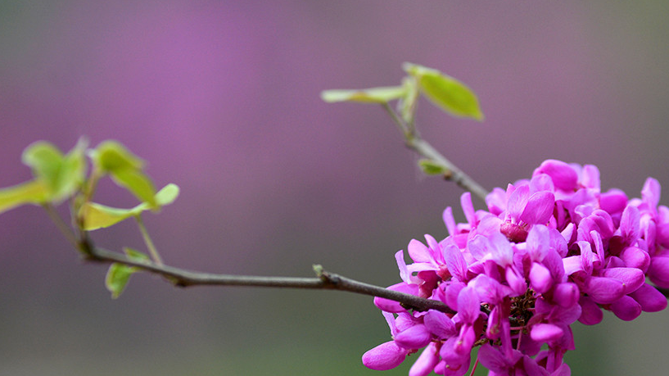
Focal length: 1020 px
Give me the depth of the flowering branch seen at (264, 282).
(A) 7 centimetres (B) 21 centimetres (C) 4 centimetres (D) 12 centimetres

B

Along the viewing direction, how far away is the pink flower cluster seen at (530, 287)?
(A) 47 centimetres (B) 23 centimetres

B

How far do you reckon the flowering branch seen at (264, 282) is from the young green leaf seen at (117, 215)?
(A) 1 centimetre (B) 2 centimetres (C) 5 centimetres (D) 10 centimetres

C

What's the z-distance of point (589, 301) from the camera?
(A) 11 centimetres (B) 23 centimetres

B

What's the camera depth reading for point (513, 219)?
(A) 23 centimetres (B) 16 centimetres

A

